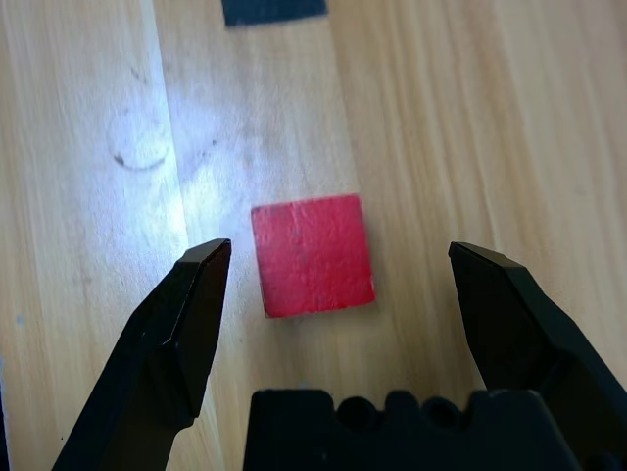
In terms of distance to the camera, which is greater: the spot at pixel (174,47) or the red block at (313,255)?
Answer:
the spot at pixel (174,47)
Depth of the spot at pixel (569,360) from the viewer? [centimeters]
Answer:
7.7 cm
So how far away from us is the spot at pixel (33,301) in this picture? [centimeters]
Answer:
16.8 cm
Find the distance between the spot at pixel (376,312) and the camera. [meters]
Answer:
0.171 m
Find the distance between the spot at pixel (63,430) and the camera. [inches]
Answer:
6.4 in
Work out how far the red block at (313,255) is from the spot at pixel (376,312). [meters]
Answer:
0.052 m
